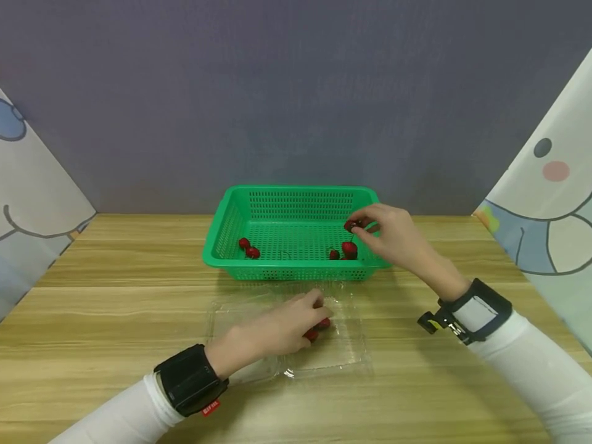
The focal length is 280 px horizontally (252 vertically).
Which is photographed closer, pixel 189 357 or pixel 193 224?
pixel 189 357

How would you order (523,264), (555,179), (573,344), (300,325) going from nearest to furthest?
(300,325)
(573,344)
(555,179)
(523,264)

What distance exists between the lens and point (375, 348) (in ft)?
1.497

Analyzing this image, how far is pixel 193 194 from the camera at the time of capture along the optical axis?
66.8 centimetres

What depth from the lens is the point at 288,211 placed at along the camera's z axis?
0.695 meters

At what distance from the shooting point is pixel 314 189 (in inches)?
25.70

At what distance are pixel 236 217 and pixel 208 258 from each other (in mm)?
169

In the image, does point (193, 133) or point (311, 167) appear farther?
point (311, 167)

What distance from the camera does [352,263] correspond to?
0.536 m

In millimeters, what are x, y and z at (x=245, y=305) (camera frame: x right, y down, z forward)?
(-93, 172, 521)

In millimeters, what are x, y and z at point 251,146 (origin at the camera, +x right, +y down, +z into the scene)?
(-92, -174, 586)

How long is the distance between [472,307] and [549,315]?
31.3 centimetres

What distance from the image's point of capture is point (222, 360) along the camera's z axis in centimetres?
32.6

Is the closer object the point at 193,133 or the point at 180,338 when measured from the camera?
the point at 180,338

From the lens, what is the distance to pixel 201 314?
1.668 feet

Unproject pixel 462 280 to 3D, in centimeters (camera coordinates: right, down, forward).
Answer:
(21.0, 8.2, 34.1)

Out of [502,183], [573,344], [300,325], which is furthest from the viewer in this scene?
[502,183]

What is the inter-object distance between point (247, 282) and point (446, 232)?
49.1 centimetres

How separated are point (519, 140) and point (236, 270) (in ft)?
2.124

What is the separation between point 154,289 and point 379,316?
0.432 meters

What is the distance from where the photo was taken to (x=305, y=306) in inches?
15.88

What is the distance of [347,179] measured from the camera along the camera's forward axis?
643 millimetres

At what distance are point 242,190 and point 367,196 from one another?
29.1 cm
